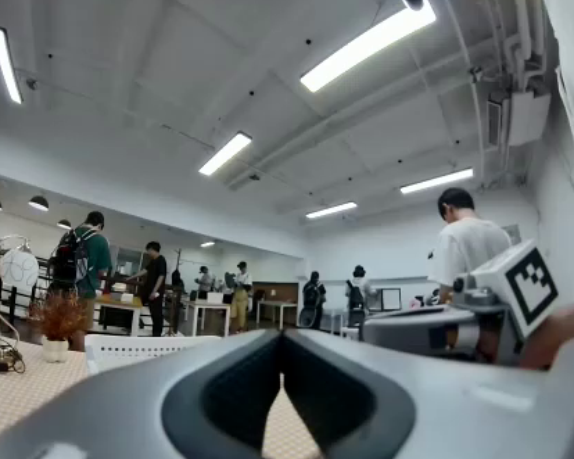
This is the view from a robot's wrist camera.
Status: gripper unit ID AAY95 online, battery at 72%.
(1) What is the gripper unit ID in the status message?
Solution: AAY95
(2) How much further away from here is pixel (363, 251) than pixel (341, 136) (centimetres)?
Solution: That's about 195 centimeters.
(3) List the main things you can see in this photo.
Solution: people, tables, ceiling lights, a potted plant, a backpack, a black-and-white marker, gripper fingers
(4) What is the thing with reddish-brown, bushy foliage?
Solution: a potted plant
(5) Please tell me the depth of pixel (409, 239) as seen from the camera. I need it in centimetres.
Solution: The camera is 439 centimeters from pixel (409, 239).
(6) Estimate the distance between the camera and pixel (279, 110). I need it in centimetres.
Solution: I'd estimate 275 centimeters.
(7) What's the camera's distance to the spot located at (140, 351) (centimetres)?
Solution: Somewhere near 38 centimeters.
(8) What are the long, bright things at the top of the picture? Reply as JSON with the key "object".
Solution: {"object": "ceiling lights"}
